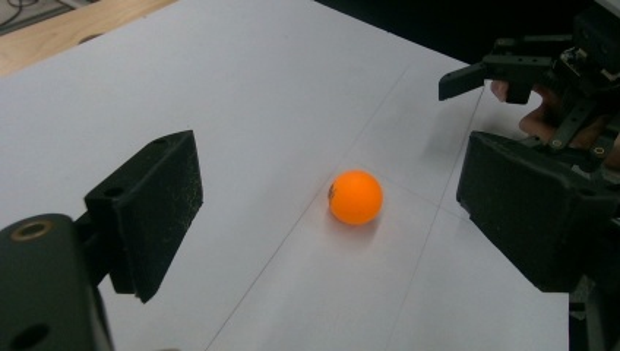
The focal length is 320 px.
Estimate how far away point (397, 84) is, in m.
0.373
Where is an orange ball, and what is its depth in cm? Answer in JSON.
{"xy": [356, 196], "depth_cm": 22.0}
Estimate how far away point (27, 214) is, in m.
0.213
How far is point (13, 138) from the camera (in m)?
0.249
